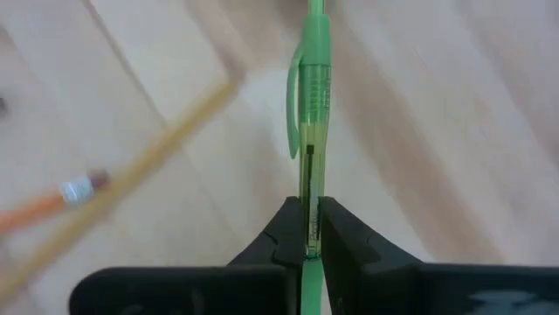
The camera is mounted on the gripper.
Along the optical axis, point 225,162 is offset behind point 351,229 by 8.0 cm.
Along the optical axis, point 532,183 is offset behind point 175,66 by 2.4 cm.
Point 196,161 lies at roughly 15.5 cm from the camera.
